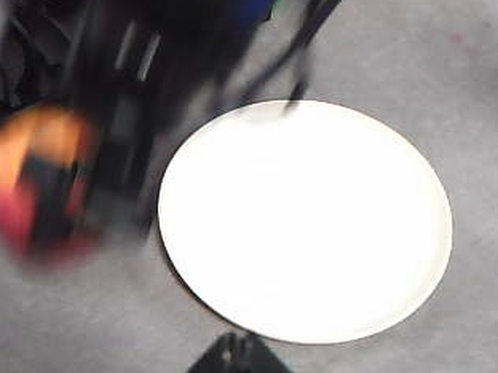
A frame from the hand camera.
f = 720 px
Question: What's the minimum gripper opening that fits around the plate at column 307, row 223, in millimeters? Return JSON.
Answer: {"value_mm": 204}

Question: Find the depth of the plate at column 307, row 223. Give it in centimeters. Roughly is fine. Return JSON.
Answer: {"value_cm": 51}

